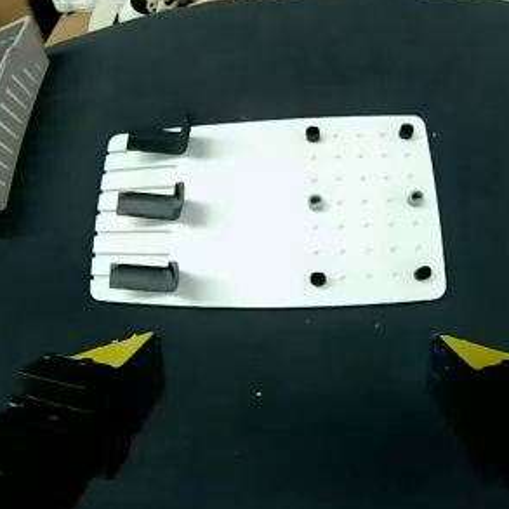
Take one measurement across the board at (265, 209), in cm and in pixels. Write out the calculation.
Physical size ≈ 16.0 cm
Edges: (263, 120), (269, 308)
Size in the image = sqrt((269 - 263)^2 + (308 - 120)^2) = 188 px
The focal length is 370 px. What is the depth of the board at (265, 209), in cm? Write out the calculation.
Depth = focal length * physical size / size in the image = 370 * 16.0 / 188 = 31.5 cm
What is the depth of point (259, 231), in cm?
28.9
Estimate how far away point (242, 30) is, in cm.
36.8
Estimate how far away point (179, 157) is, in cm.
31.5
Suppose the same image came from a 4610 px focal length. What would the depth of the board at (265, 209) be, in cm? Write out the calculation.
Depth = focal length * physical size / size in the image = 4610 * 16.0 / 188 = 392.3 cm
